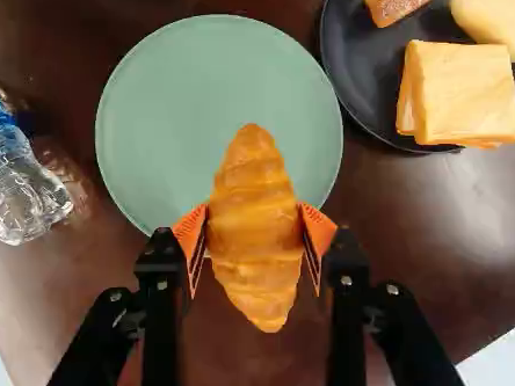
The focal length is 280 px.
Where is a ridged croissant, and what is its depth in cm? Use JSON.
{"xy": [255, 239], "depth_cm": 16.7}
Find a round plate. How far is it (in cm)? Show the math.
Pixel: (166, 122)
Endpoints: (96, 138), (336, 99)
Apparent size = sqrt((336 - 96)^2 + (138 - 99)^2) = 243 px
Real size: about 25.3 cm
Depth = focal length * real size / apparent size = 280 * 25.3 / 243 = 29.2 cm
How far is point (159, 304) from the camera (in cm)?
11.7
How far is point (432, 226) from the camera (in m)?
0.32
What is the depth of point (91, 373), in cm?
9.4
